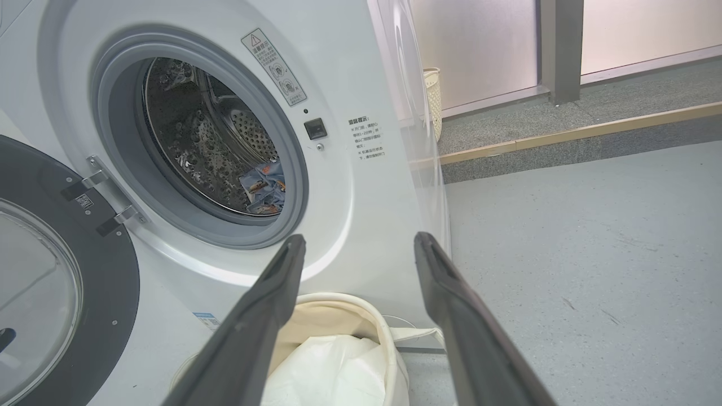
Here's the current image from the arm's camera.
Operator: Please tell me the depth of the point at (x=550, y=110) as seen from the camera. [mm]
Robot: Somewhere near 974 mm.
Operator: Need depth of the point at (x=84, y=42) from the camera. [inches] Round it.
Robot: It's 13 in away.
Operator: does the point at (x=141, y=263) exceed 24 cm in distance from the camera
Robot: yep
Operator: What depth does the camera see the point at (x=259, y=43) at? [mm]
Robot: 286 mm or so.
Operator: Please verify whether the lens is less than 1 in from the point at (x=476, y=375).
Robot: nope
